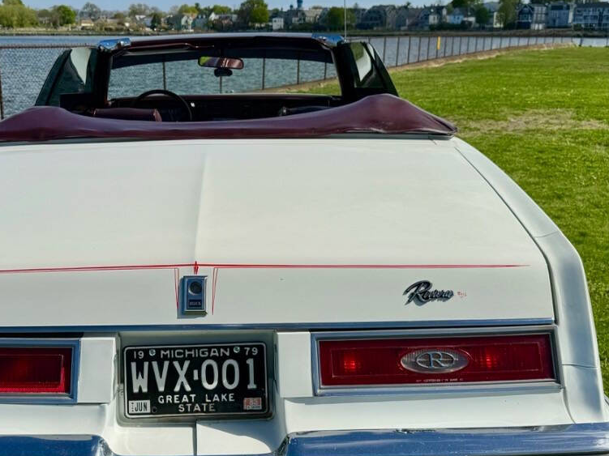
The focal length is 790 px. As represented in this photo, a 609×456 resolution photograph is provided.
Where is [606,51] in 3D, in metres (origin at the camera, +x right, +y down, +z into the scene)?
(17.72, -10.41, 48.24)

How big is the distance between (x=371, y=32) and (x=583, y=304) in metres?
41.0

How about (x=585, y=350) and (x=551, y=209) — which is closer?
(x=585, y=350)

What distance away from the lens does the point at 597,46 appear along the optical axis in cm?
6168

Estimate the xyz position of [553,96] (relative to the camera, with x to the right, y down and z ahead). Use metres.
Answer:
(5.12, -2.71, 16.84)

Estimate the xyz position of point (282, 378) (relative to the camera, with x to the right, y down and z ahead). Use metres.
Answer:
(-0.06, 0.39, 2.07)

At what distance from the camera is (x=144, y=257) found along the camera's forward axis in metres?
2.09

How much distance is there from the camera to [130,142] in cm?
311

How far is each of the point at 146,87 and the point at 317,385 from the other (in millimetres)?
11876

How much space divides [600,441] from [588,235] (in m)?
4.84

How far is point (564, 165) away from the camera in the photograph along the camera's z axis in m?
9.60

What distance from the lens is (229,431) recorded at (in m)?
2.06

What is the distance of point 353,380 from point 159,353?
0.52m

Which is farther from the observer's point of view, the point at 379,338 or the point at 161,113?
the point at 161,113

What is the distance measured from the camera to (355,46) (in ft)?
14.3

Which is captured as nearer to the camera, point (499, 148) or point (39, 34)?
point (499, 148)

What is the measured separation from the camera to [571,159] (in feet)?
32.7

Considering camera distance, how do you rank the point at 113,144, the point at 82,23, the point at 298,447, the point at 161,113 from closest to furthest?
the point at 298,447
the point at 113,144
the point at 161,113
the point at 82,23

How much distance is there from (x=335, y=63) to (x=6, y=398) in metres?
3.12

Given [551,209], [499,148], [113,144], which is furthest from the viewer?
[499,148]

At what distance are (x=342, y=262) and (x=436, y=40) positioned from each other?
123 ft

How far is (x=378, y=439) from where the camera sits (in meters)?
1.98

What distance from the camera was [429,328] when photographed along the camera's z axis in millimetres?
2123
